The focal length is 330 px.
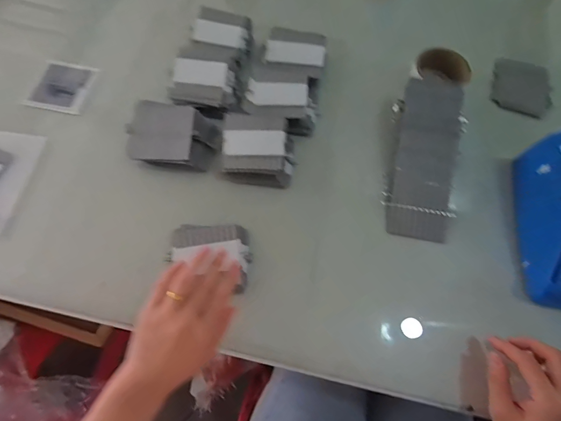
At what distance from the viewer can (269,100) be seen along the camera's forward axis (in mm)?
495

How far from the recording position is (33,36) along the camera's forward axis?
796 millimetres

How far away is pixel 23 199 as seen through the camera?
18.21 inches

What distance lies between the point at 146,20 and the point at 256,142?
494 mm

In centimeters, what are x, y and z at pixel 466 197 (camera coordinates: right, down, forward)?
(25.9, -1.8, 46.3)

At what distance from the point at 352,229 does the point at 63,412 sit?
0.631 m

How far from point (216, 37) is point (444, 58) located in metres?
0.361

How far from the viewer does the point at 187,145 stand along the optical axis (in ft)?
1.501

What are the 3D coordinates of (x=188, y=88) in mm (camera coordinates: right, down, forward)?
(-140, -185, 507)

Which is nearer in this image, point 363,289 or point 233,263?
point 233,263

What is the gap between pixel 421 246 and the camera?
17.59 inches

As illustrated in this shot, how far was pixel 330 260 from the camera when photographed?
0.494 m

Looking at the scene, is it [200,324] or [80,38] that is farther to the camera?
[80,38]

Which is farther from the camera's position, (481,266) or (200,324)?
(481,266)

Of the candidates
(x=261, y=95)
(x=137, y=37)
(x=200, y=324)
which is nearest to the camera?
(x=200, y=324)

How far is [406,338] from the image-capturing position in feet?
1.496

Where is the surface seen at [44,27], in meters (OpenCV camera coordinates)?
(-0.555, -0.431, 0.784)

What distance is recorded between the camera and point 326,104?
524mm

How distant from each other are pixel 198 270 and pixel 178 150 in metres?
0.185

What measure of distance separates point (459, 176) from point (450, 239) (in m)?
0.092

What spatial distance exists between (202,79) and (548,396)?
56.4 centimetres

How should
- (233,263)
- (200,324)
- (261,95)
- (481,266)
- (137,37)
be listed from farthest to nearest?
(137,37)
(261,95)
(481,266)
(233,263)
(200,324)

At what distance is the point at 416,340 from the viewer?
45.2 cm
